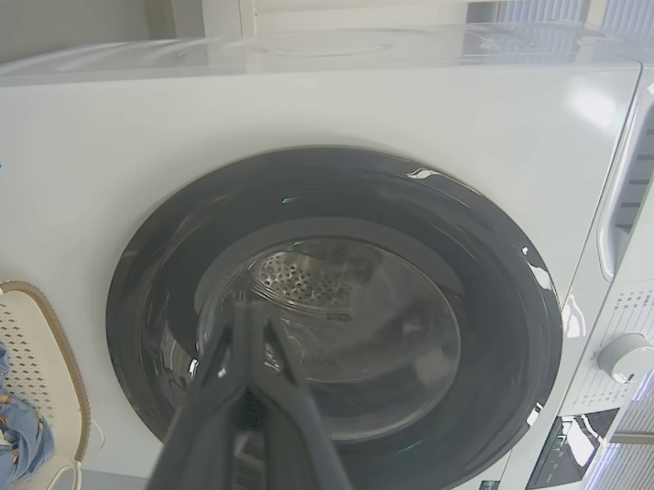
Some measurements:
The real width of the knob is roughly 52 mm.
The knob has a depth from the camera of 457 mm.
